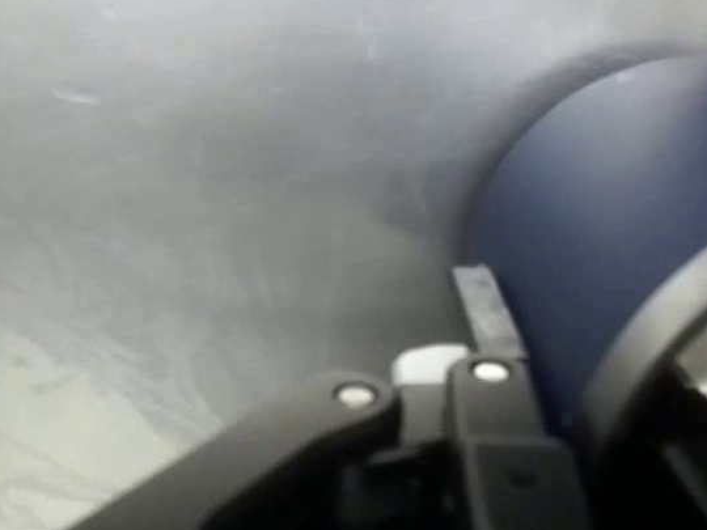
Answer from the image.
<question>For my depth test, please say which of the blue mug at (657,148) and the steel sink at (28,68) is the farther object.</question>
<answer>steel sink</answer>
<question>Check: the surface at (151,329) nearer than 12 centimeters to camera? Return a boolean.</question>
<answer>False</answer>
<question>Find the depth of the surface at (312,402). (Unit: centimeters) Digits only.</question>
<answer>12.0</answer>
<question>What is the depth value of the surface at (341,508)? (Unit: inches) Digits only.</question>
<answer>4.8</answer>
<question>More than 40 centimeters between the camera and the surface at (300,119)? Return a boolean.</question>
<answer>False</answer>
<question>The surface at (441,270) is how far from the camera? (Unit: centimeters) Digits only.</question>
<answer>20.7</answer>
